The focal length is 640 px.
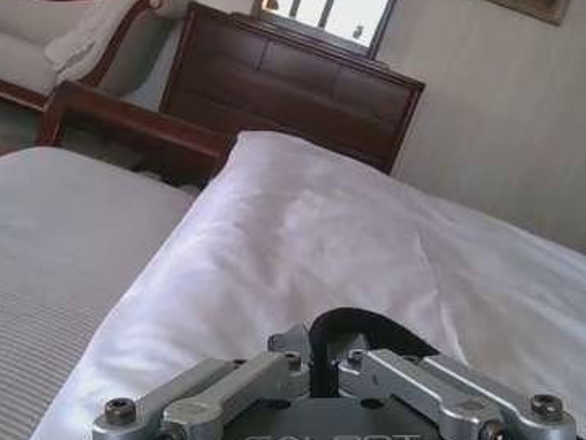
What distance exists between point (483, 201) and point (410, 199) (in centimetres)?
230.4

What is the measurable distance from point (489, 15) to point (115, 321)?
3.137 metres

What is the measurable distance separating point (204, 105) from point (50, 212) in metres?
1.984

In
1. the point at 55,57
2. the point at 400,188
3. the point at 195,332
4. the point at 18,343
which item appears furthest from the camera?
the point at 55,57

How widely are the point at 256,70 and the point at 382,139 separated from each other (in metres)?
0.680

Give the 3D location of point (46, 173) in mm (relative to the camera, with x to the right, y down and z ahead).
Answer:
(-506, -95, 1293)

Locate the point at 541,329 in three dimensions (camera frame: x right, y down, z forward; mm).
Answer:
(333, 146, 866)

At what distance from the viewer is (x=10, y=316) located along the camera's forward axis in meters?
0.759

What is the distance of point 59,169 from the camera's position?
4.405 ft

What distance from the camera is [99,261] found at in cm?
98.9

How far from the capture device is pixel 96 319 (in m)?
0.826

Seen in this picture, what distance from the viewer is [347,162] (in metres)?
1.543

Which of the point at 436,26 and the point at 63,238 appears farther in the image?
the point at 436,26

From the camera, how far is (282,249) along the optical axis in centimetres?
82.9

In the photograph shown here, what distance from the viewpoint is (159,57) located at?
326.5cm

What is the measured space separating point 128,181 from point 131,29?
152.2 centimetres

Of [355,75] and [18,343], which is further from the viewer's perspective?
[355,75]

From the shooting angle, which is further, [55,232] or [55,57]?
[55,57]

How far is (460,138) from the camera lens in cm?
347.4

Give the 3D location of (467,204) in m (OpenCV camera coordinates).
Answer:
(0.967, -0.087, 3.566)

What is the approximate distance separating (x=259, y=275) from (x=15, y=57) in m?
2.543

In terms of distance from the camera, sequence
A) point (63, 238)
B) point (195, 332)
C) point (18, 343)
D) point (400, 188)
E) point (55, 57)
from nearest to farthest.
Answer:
point (195, 332)
point (18, 343)
point (63, 238)
point (400, 188)
point (55, 57)

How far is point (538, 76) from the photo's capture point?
132.85 inches
